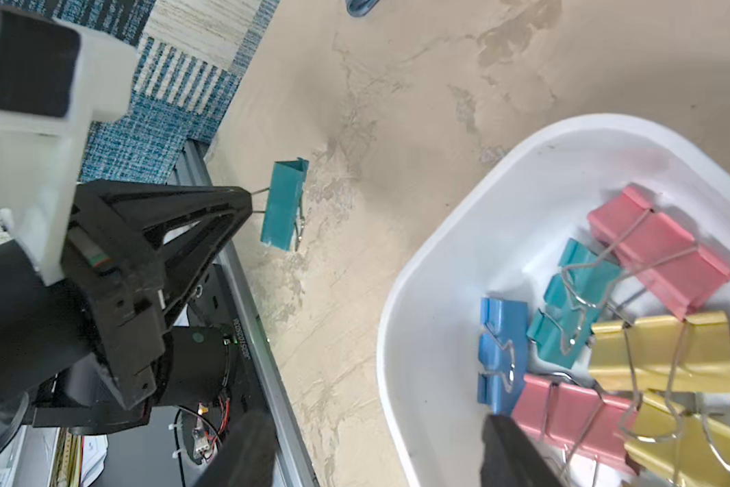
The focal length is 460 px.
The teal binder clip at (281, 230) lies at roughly 27 cm from the camera.
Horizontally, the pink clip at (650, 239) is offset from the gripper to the right.
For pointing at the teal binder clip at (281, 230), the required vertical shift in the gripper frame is down.
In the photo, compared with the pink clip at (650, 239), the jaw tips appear lower.
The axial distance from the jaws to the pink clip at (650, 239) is 10 cm.
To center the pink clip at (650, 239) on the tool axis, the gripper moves 12 cm right and 2 cm down.
